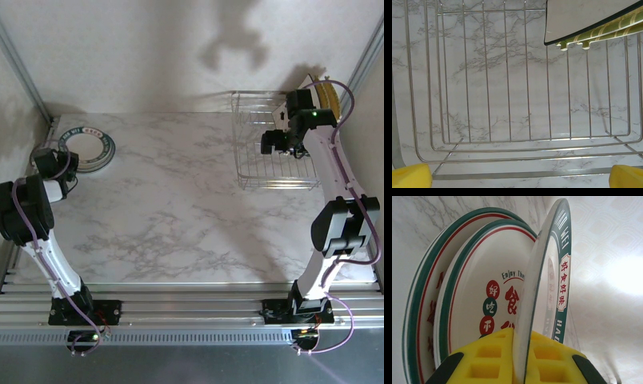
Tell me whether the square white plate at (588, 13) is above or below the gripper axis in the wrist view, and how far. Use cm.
You need 8.0cm up.
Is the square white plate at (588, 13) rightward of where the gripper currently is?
yes
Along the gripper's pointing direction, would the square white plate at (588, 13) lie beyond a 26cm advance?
no
